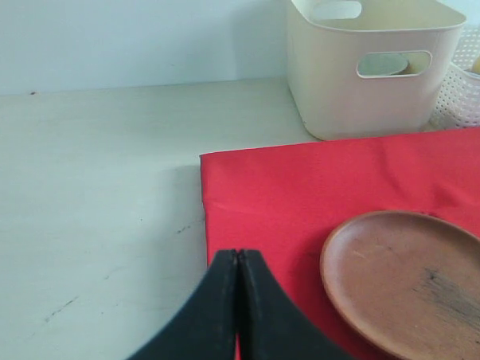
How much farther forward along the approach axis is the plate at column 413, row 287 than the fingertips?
~144 mm.
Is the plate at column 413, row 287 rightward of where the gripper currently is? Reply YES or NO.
YES.
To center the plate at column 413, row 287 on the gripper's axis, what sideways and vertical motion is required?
Right 129 mm / down 110 mm.
